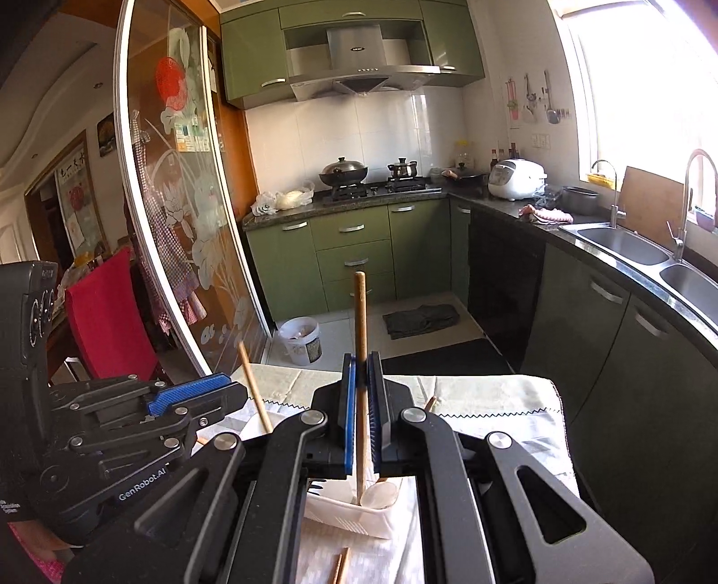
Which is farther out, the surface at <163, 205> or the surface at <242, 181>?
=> Probably the surface at <242, 181>.
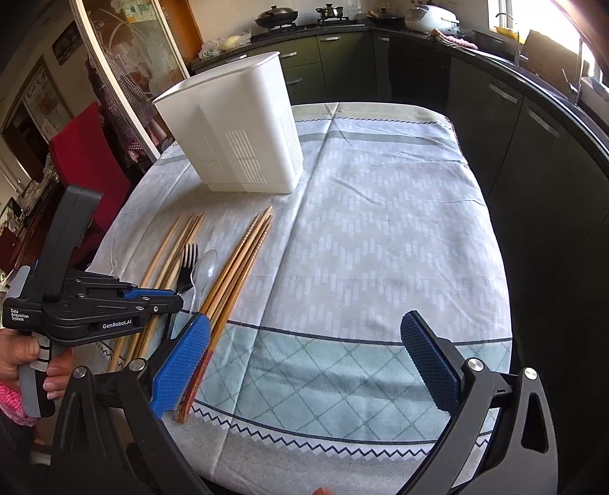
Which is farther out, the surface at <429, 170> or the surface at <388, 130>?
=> Probably the surface at <388, 130>.
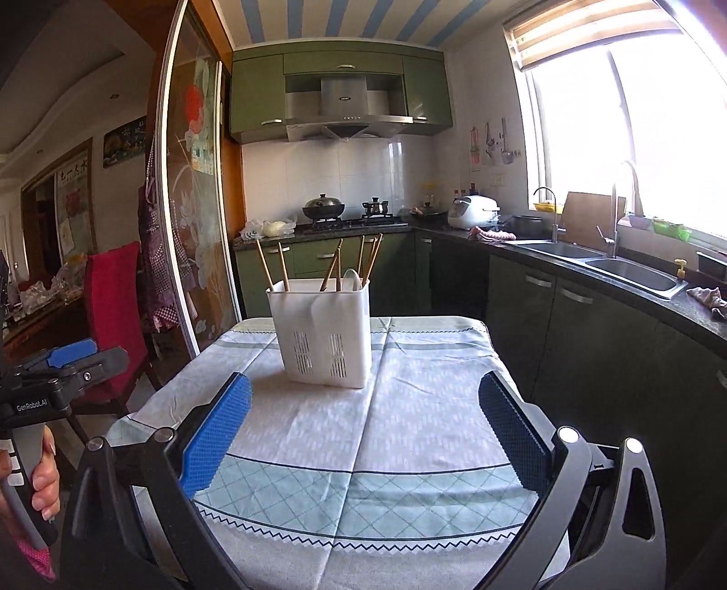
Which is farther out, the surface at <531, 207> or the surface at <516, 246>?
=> Probably the surface at <531, 207>.
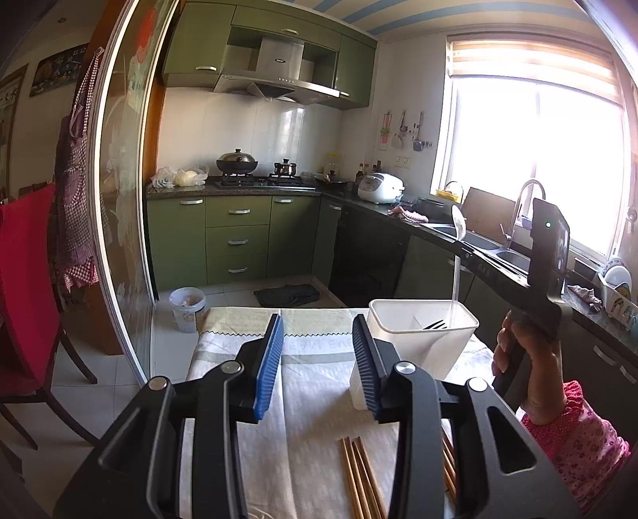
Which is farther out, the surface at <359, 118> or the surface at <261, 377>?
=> Probably the surface at <359, 118>.
